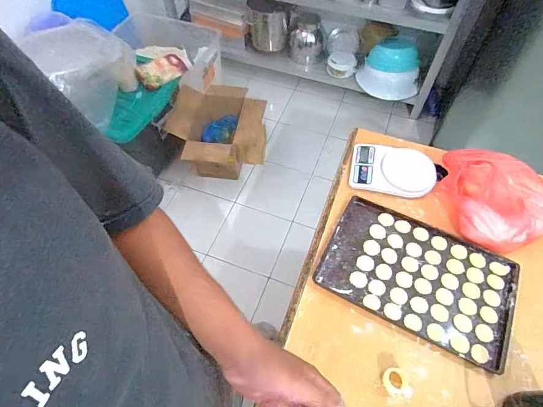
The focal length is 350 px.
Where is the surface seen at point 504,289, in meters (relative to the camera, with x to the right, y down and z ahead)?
(0.480, 0.178, 0.719)

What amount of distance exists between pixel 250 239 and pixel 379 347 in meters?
1.134

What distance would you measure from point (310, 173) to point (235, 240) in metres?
0.525

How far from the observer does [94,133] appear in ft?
0.942

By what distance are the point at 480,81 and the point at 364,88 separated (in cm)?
62.2

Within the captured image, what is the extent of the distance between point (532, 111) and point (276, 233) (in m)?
1.505

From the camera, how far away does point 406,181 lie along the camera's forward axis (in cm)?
84.0

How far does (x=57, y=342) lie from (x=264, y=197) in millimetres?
1580

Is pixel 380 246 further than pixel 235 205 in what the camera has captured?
No

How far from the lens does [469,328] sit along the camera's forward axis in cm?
67.6

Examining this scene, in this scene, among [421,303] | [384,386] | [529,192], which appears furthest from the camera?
[529,192]

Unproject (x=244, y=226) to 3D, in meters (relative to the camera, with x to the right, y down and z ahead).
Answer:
(-0.133, 0.115, 1.740)

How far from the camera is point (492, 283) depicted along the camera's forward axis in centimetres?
72.8

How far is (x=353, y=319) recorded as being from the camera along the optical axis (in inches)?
26.89

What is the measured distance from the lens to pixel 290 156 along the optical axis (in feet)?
6.316

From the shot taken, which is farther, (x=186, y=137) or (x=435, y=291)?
(x=186, y=137)

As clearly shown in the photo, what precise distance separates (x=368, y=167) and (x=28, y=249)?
79.3 cm

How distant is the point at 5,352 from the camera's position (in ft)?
0.537

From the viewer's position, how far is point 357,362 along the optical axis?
64.4 centimetres

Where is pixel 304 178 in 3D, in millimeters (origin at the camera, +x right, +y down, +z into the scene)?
(174, -130, 1816)

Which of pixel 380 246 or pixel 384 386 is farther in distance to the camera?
pixel 380 246

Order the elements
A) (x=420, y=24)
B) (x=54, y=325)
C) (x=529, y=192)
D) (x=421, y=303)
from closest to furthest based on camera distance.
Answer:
(x=54, y=325), (x=421, y=303), (x=529, y=192), (x=420, y=24)

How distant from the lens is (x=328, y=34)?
2.172 meters
